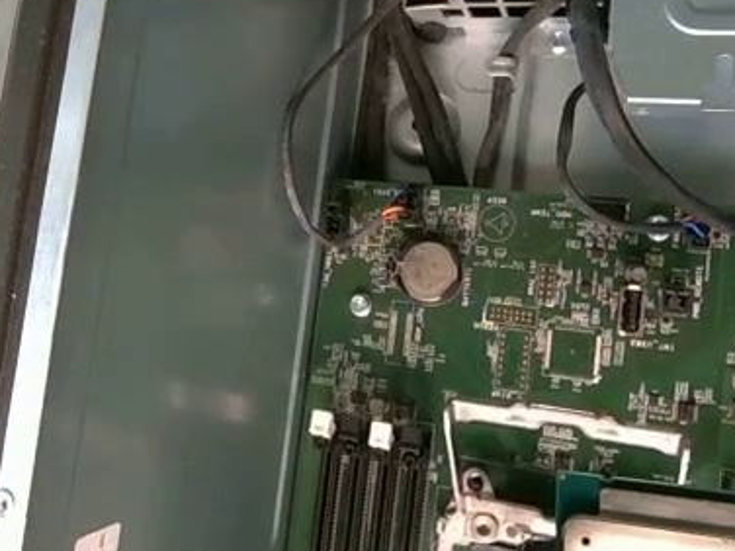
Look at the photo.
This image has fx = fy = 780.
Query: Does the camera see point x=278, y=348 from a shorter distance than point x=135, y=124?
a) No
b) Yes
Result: a
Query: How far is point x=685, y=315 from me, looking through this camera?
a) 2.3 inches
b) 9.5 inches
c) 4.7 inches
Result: b
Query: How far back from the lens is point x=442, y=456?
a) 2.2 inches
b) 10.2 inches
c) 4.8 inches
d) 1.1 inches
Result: b
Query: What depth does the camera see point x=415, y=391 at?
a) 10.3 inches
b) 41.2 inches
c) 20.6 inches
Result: a
